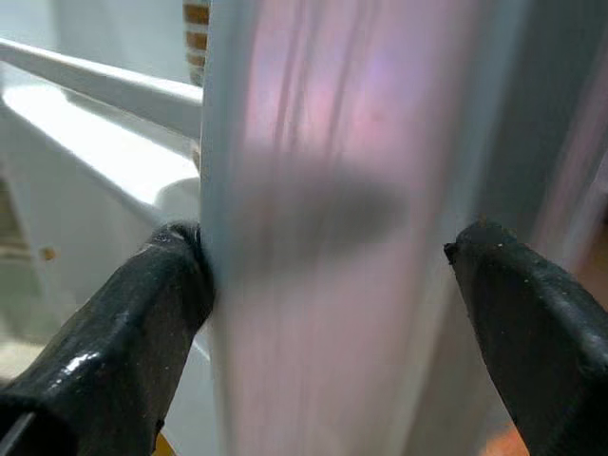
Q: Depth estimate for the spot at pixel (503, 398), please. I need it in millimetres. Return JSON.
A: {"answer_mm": 79}
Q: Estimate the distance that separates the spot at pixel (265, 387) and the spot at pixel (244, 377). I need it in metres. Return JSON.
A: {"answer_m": 0.012}
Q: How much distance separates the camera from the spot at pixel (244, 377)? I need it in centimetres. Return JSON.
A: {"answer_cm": 11.6}
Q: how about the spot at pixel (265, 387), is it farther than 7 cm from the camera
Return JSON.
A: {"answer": true}
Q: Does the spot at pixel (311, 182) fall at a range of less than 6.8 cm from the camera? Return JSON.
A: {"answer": false}
